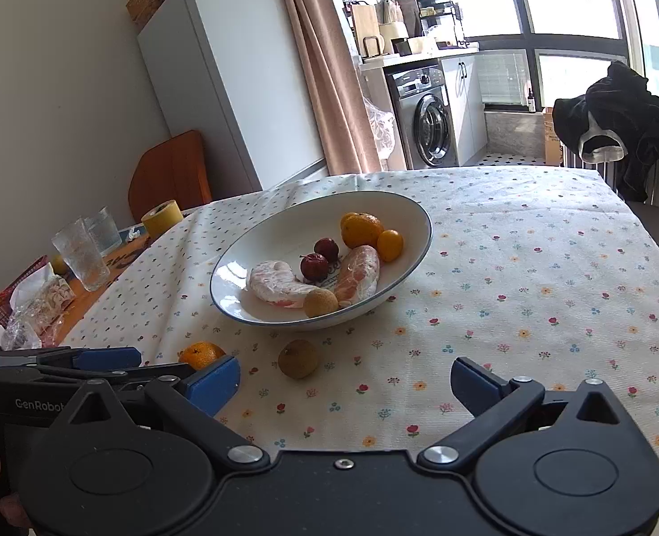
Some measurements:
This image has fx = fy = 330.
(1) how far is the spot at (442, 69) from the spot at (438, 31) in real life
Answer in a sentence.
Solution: It's about 77.4 centimetres.
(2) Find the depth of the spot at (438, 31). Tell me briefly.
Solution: Approximately 208.2 centimetres.
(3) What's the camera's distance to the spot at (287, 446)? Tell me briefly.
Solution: 18.2 centimetres or so.
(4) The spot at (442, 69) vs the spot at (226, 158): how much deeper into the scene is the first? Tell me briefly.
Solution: Around 62.8 centimetres, I think.
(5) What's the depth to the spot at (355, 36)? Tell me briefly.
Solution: Depth: 137.7 centimetres.
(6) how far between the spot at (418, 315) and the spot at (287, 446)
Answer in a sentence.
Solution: They're about 13.4 centimetres apart.
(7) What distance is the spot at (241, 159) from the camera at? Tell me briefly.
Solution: About 106.0 centimetres from the camera.
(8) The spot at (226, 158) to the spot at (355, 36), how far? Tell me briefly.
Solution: Close to 95.4 centimetres.
